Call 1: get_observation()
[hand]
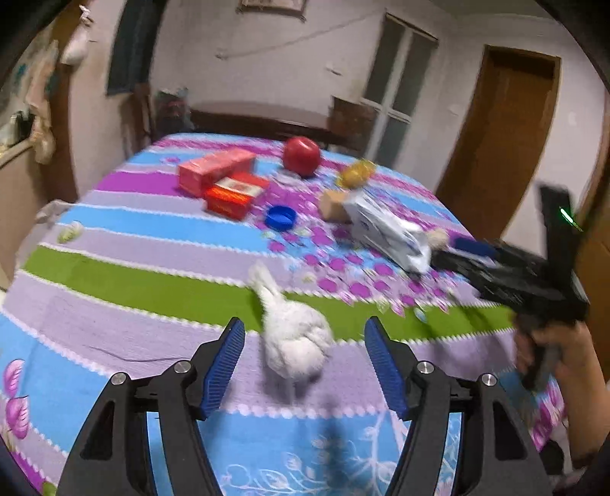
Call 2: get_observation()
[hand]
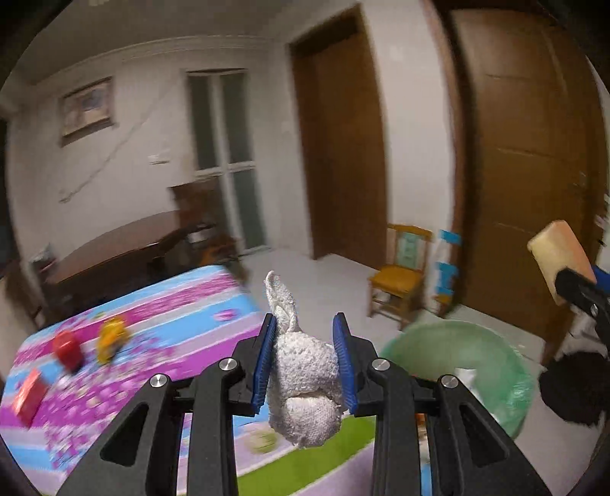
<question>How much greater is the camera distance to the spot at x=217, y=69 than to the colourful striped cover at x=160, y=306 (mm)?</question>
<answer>1157 millimeters</answer>
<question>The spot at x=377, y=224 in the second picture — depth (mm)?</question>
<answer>1664 millimeters</answer>
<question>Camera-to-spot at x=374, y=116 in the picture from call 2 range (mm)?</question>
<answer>1299 millimeters</answer>
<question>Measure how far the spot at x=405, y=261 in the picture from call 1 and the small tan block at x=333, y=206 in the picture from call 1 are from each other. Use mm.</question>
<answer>114 millimeters</answer>
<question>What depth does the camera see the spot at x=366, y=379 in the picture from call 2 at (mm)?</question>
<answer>74 millimeters</answer>
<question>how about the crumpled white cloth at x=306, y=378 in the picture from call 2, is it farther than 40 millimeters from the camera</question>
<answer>yes</answer>
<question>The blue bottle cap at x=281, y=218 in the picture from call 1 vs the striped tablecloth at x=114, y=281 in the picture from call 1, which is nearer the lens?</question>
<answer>the striped tablecloth</answer>
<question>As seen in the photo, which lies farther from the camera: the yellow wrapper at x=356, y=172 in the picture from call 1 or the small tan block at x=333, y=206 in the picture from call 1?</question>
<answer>the yellow wrapper</answer>
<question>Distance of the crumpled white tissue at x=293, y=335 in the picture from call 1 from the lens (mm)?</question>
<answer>134 millimeters</answer>
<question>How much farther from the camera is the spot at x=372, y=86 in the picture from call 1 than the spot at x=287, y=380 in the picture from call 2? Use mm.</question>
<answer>1617 millimeters</answer>
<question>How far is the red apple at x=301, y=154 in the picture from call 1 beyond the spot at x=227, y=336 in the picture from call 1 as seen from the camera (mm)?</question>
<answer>289 millimeters</answer>
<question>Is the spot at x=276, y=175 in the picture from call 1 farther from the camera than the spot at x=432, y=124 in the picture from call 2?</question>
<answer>no</answer>
